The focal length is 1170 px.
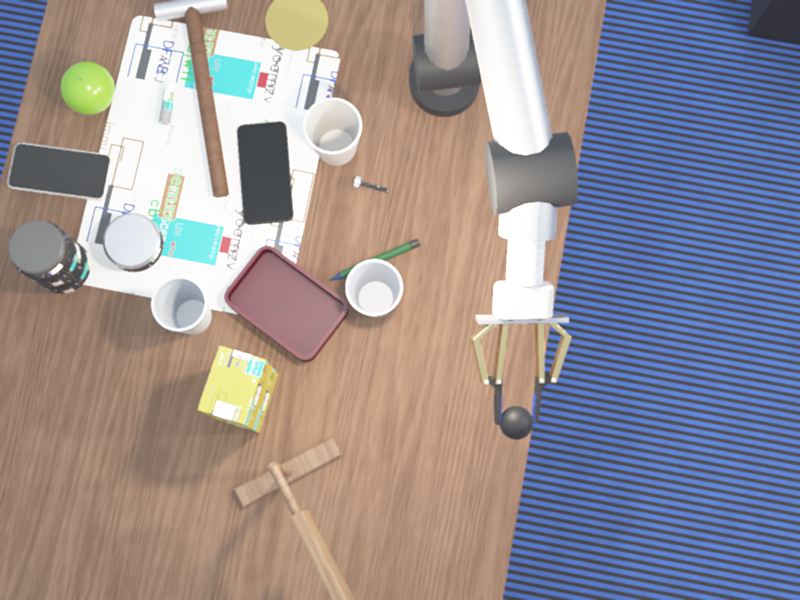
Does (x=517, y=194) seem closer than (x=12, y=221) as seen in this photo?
Yes

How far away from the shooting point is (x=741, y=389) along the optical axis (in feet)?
8.405

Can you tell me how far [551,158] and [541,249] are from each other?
0.352 feet

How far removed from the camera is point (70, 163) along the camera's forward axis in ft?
5.835

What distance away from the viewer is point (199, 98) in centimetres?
178.1

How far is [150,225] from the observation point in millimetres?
1733

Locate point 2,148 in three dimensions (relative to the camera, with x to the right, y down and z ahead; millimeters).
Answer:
(-903, -344, 2670)

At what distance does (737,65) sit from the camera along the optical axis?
2.695 metres

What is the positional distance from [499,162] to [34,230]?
71.0 cm

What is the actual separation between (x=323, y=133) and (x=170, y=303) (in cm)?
34.6

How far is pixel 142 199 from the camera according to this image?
1776 millimetres

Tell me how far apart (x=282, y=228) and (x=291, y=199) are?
0.046 metres

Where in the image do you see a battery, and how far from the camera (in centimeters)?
[167, 103], 178.4 centimeters

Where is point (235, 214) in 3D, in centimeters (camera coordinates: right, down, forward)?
(-24.8, -12.9, 177.1)

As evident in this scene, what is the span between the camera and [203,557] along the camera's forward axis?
1.682 metres

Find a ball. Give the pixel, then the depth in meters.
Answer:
[516, 422], 1.363 meters

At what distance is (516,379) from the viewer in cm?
172.5

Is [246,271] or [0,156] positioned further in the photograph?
[0,156]
